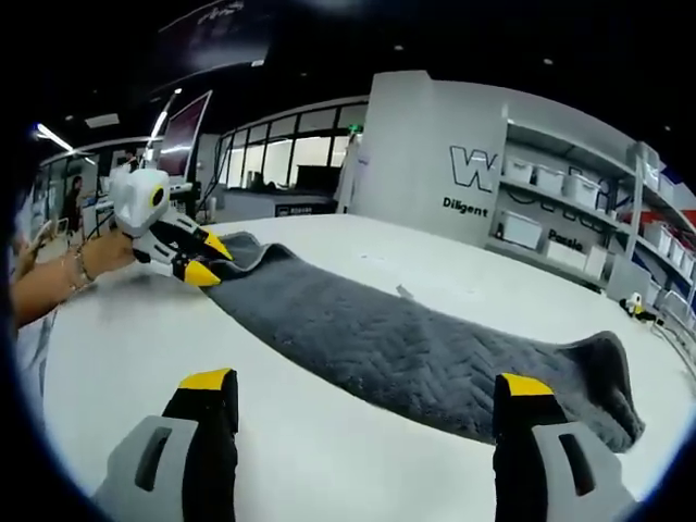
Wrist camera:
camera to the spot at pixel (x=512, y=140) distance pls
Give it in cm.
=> 179.0
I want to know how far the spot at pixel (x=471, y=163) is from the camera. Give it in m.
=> 2.161
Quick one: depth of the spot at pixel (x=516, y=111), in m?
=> 1.690
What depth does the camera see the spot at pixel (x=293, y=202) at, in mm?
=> 2320
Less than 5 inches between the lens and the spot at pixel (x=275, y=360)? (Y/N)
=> N.
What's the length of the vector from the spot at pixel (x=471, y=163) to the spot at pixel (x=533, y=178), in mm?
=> 774
